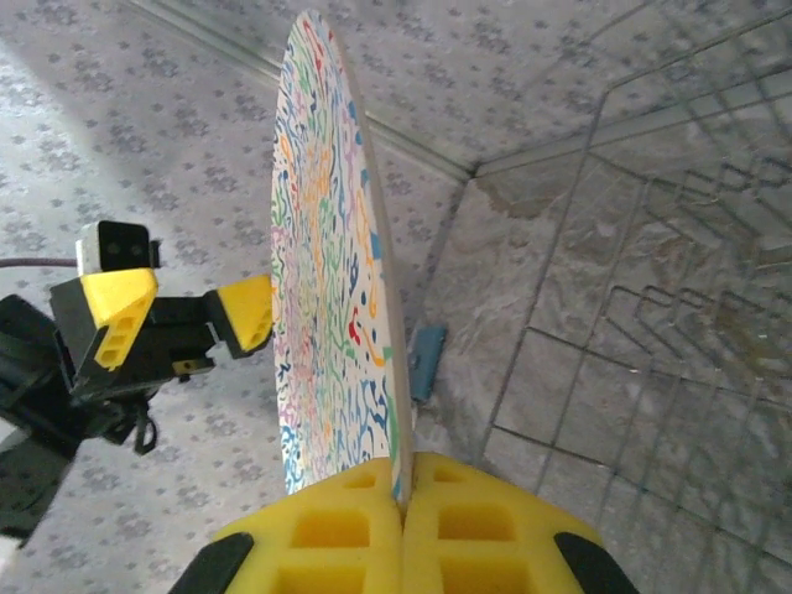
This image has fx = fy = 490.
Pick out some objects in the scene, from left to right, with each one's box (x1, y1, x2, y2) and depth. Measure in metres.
- blue plastic object: [408, 327, 447, 402], 0.691 m
- metal wire rack: [478, 9, 792, 593], 0.401 m

